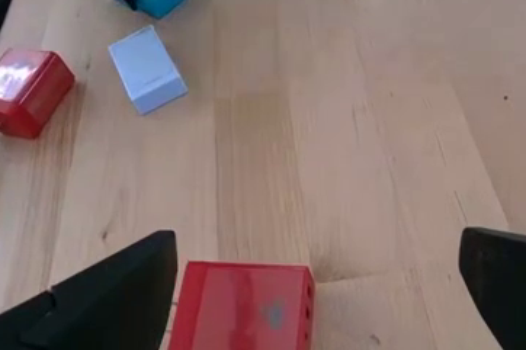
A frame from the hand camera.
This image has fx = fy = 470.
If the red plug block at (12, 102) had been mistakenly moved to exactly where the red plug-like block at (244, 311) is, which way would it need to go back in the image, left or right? left
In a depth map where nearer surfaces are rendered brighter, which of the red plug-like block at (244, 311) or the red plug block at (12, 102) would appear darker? the red plug block
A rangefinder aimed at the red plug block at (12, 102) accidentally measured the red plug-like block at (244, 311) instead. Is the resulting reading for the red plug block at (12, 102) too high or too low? too low
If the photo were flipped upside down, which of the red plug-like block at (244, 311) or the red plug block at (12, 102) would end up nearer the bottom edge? the red plug block
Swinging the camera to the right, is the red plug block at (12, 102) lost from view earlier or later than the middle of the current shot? earlier
